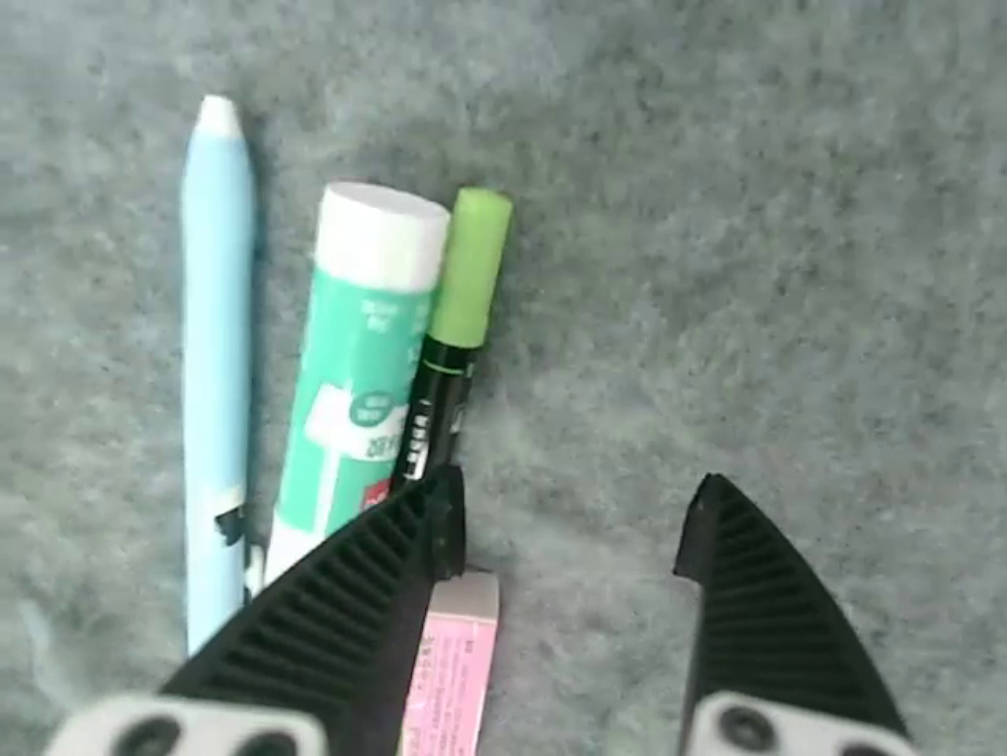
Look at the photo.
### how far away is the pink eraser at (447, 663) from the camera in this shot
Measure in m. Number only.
0.138

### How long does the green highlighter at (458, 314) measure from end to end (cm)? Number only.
5.3

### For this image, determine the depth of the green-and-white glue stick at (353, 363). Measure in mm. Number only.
114

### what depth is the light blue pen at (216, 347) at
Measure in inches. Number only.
4.7

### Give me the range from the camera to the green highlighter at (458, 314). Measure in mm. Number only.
119

